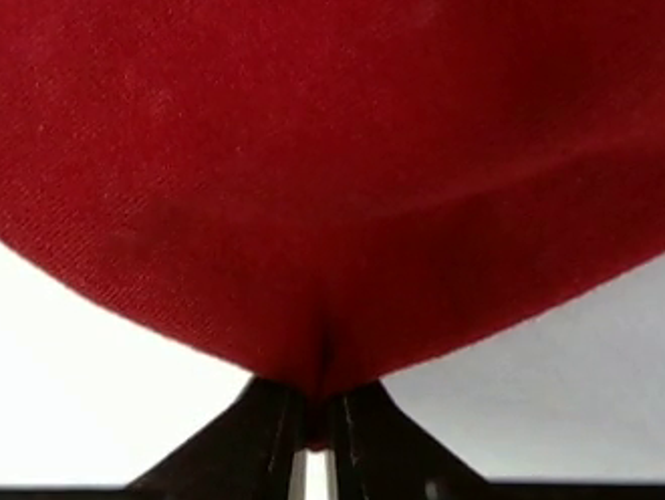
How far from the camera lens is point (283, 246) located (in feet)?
0.400

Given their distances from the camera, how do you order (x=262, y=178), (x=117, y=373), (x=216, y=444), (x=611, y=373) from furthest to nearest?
(x=117, y=373), (x=611, y=373), (x=262, y=178), (x=216, y=444)

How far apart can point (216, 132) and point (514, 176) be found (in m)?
0.043

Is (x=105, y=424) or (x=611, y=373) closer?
(x=611, y=373)

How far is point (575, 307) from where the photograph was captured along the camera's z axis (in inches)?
5.30

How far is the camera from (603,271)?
0.393 feet

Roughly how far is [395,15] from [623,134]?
3.4 cm

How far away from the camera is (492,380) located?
14.8 centimetres

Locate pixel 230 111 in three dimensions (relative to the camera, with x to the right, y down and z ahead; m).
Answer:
(-0.014, -0.019, 0.112)

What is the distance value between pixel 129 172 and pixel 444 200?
47 millimetres

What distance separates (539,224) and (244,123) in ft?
0.147

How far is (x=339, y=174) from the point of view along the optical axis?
4.50 inches

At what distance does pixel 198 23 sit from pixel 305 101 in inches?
0.70

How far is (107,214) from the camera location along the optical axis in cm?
12.1

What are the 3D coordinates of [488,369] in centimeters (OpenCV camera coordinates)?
(2.9, 2.2, 14.7)

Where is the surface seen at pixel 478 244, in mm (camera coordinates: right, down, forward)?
(22, -1, 120)

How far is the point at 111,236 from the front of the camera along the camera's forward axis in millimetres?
122

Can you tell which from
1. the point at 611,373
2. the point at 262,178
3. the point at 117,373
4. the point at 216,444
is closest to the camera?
the point at 216,444

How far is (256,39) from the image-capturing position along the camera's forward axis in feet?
0.347

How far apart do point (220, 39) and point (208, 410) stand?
9.0 cm

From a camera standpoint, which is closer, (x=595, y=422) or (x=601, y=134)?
(x=601, y=134)

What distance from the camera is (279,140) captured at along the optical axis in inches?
4.44

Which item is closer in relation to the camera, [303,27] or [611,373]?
[303,27]
